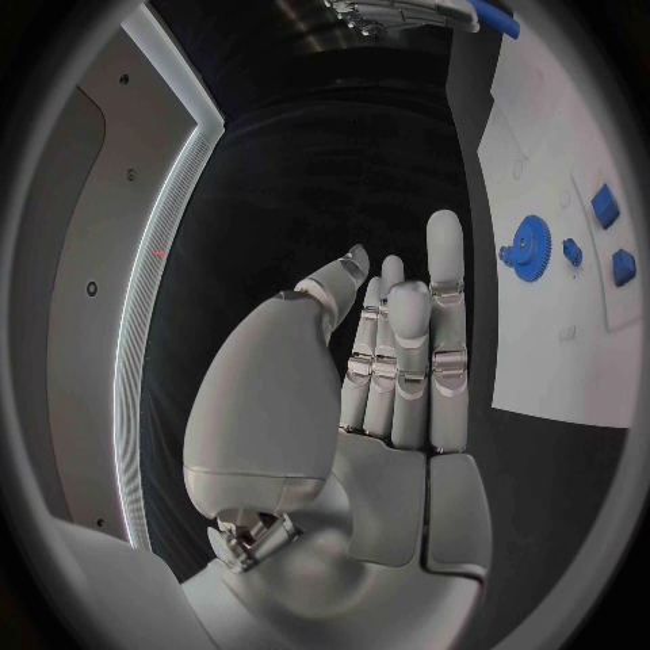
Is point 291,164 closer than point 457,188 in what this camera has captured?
No

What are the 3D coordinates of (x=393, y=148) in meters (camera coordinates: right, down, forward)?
(0.249, -0.546, 0.557)

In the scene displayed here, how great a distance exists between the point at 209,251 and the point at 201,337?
1.201 feet

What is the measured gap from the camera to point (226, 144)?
1.020 m

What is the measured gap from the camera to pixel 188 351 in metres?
0.754

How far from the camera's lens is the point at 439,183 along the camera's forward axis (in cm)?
48.3

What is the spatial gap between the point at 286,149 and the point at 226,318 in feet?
2.323

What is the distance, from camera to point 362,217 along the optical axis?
552 millimetres

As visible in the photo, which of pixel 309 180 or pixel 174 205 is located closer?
pixel 309 180

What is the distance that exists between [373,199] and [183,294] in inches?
40.55

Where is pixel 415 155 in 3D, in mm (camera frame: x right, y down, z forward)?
(319, -504, 524)

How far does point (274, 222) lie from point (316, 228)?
0.198 meters

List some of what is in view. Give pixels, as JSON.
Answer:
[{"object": "gear", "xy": [524, 247]}]

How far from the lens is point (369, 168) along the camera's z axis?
0.574 meters

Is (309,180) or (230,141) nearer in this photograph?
(309,180)

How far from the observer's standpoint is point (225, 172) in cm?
91.8

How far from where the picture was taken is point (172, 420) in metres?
0.732

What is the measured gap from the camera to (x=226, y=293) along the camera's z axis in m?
0.710
